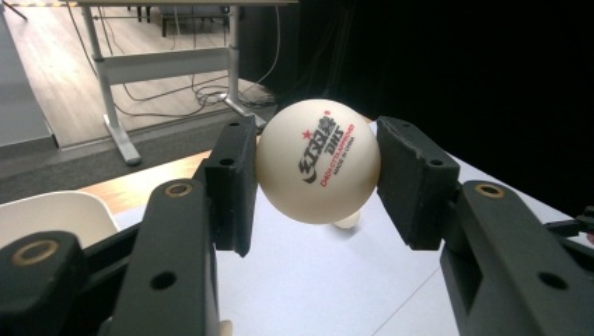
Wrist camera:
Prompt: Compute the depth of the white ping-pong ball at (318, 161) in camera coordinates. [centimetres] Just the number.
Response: 10.0

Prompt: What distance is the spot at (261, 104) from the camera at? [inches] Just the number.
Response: 89.2

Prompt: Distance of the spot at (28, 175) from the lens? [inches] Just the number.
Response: 54.2

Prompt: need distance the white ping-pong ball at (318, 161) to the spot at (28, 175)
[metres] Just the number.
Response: 1.774

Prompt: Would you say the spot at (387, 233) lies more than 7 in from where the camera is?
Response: yes

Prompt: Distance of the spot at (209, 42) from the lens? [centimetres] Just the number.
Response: 315.0

